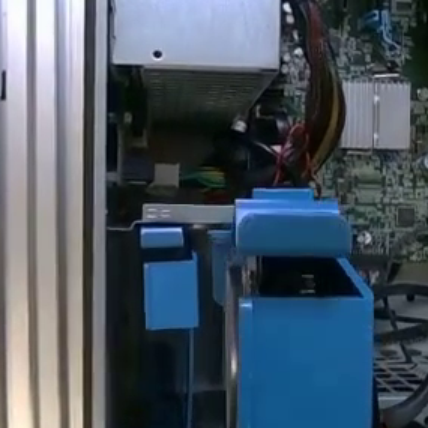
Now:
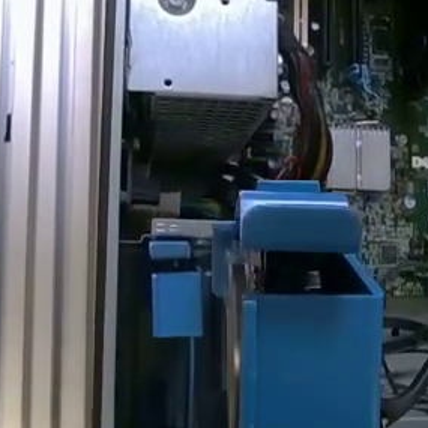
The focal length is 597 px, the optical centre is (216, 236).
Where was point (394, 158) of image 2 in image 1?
[415, 113]
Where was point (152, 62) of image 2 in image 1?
[139, 31]
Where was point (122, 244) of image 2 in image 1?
[110, 231]
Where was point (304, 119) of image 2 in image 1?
[314, 79]
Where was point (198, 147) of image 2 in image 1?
[201, 111]
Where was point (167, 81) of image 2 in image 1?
[156, 53]
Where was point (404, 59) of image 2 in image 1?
out of view
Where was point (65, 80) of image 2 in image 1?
[61, 32]
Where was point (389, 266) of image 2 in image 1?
[406, 230]
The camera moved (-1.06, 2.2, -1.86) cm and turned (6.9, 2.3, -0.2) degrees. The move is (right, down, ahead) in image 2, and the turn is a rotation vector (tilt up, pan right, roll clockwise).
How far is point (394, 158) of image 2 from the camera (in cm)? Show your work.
Match in image 1: (415, 113)
Lens distortion: small
Without the rotation = (415, 113) rotated by (-6.9, -2.3, 0.2) degrees = (386, 188)
Shift in y = 188 - 158 = 30 px
Pixels from centre = 188 - 236 = -48 px
Depth = (focal length * move down - pixels from centre * move ahead) / shift = (597 * 2.2 - (-48) * (-1.86)) / 30 = (1313.4 - 89.28) / 30 = 1224.12 / 30 = 40.8 cm
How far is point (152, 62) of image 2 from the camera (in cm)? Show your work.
Match in image 1: (139, 31)
Lens distortion: small
Without the rotation = (139, 31) rotated by (-6.9, -2.3, 0.2) degrees = (118, 107)
Shift in y = 107 - 62 = 45 px
Pixels from centre = 107 - 236 = -129 px
Depth = (focal length * move down - pixels from centre * move ahead) / shift = (597 * 2.2 - (-129) * (-1.86)) / 45 = (1313.4 - 239.94) / 45 = 1073.46 / 45 = 23.9 cm
